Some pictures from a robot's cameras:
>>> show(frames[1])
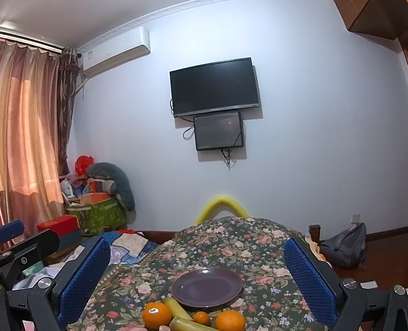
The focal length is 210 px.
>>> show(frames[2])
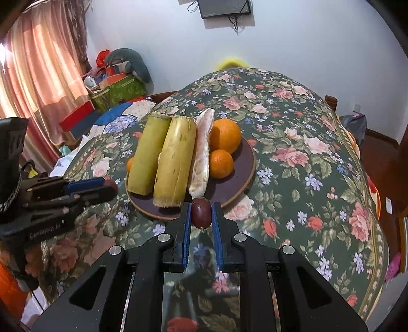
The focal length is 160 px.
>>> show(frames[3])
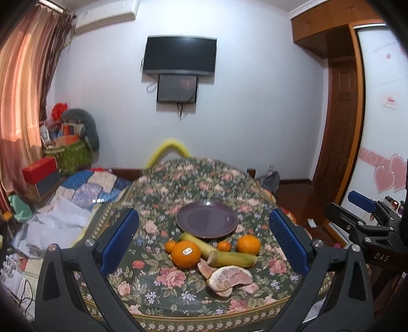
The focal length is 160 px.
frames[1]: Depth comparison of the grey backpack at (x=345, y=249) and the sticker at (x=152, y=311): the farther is the grey backpack.
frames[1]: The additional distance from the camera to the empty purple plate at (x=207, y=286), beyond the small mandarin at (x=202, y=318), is 0.16 m.
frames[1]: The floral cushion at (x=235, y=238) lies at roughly 0.82 m from the camera.
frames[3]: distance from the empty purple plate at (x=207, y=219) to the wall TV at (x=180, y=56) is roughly 1.52 m
